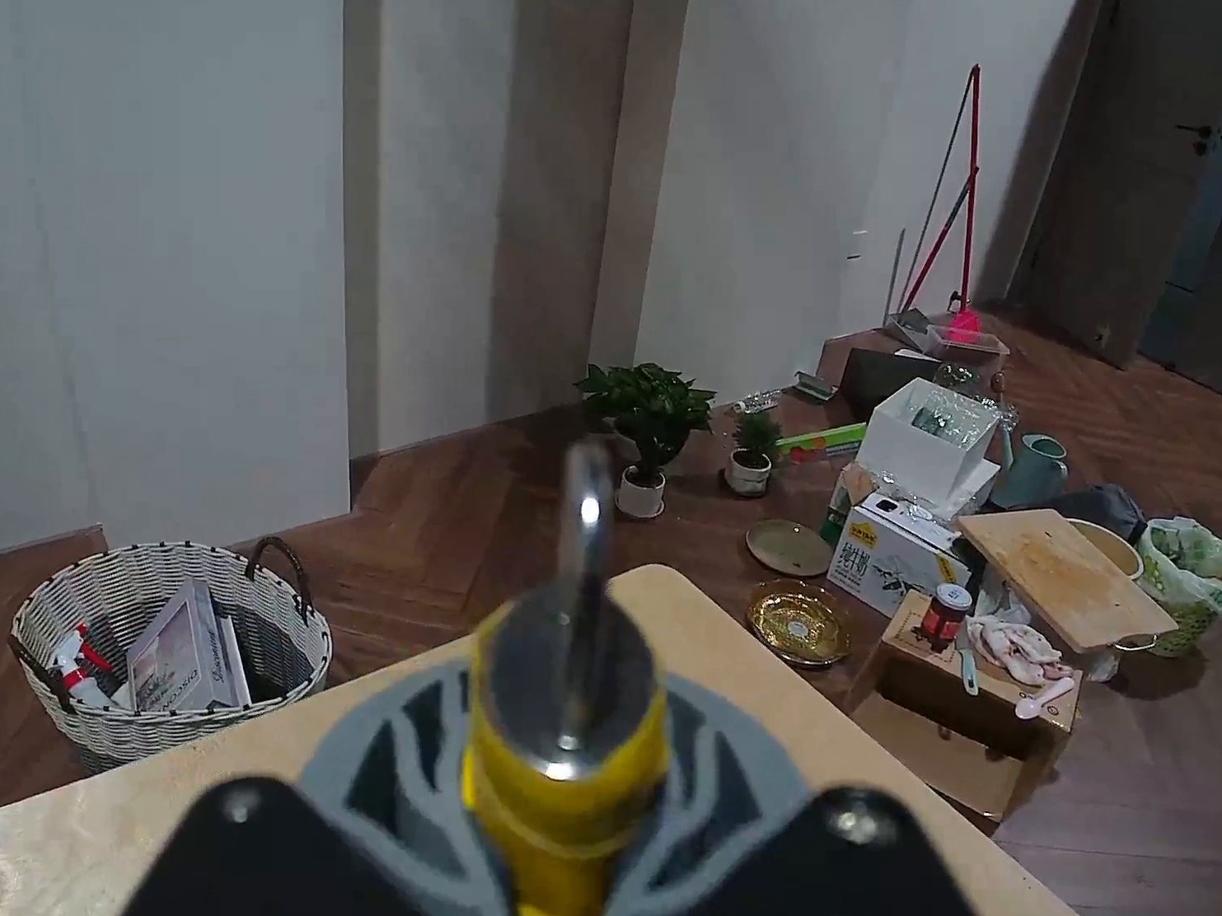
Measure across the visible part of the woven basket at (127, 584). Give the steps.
Actual span ≈ 34.9 cm
Edges: (33, 690), (307, 585)
Span in pixels = √((307 - 33)² + (690 - 585)²) = 293 px
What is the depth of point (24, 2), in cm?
100.5
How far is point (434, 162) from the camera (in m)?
1.717
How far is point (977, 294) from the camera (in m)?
3.443
